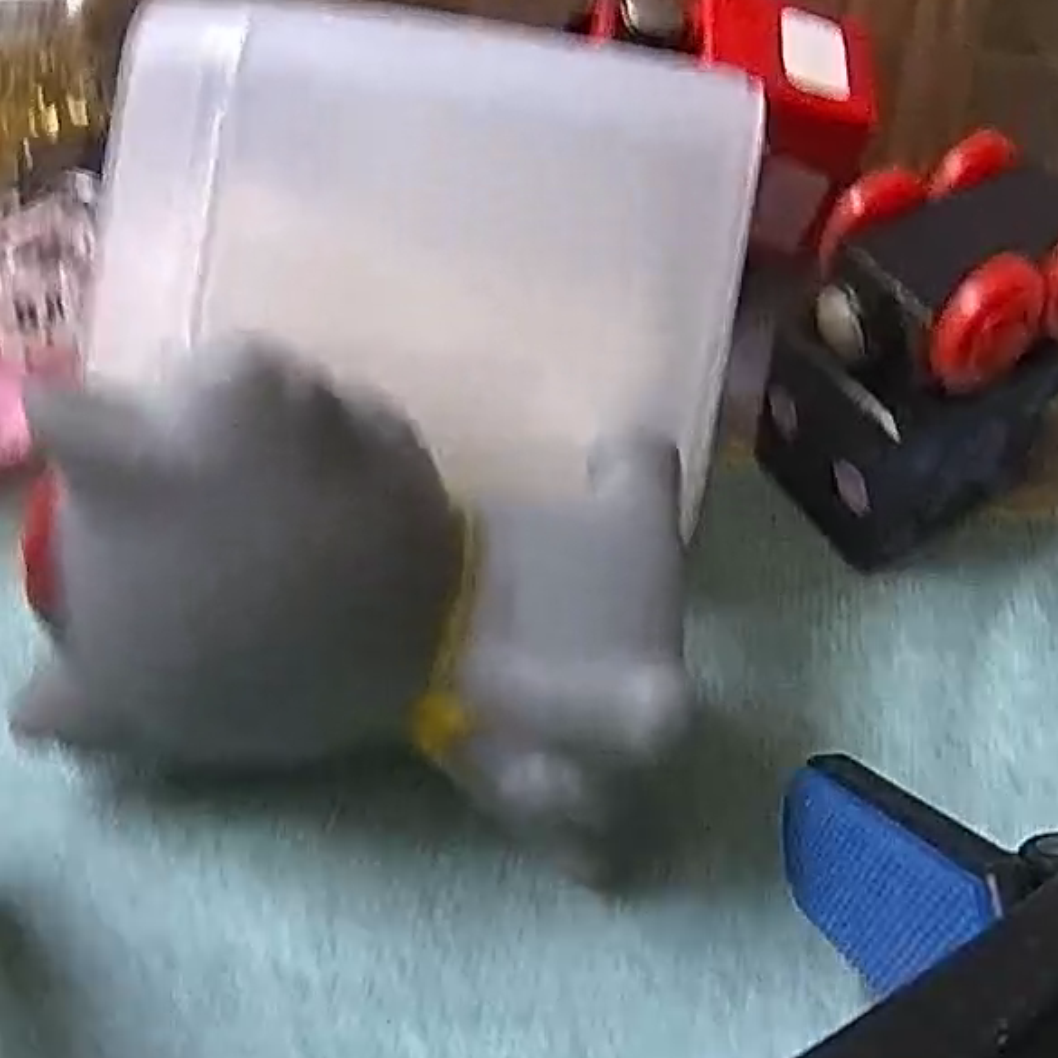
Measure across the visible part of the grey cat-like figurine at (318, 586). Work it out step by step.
Real span ≈ 7.1 cm
Edges: (29, 518), (683, 673)
Apparent span = √((683 - 29)² + (673 - 518)²) = 672 px
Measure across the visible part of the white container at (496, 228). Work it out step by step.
Real span ≈ 8.2 cm
Edges: (102, 198), (735, 298)
Apparent span = √((735 - 102)² + (298 - 198)²) = 641 px
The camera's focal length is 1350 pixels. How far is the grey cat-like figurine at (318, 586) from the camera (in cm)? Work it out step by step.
Distance = focal length · real span / apparent span = 1350 · 7.1 / 672 = 14.3 cm
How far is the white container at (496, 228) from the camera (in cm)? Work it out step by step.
Distance = focal length · real span / apparent span = 1350 · 8.2 / 641 = 17.3 cm
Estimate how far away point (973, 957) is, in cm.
7.3
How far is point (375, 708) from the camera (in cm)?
14.1
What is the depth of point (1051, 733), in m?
0.16
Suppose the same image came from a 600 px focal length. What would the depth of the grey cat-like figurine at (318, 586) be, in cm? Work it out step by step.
Distance = focal length · real span / apparent span = 600 · 7.1 / 672 = 6.3 cm
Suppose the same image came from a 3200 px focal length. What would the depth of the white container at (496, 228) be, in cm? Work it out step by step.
Distance = focal length · real span / apparent span = 3200 · 8.2 / 641 = 40.9 cm
